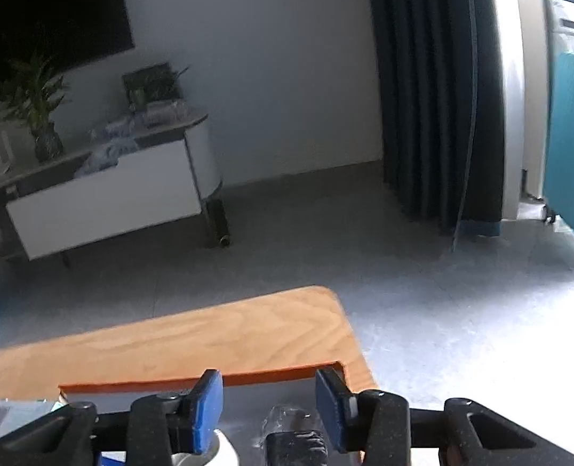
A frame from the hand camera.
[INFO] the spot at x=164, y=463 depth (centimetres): 5.9
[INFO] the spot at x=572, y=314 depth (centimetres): 82.1
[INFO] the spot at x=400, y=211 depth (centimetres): 138.9
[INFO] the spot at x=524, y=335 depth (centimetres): 79.9
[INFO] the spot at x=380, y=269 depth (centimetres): 110.3
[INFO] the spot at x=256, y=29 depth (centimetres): 133.3
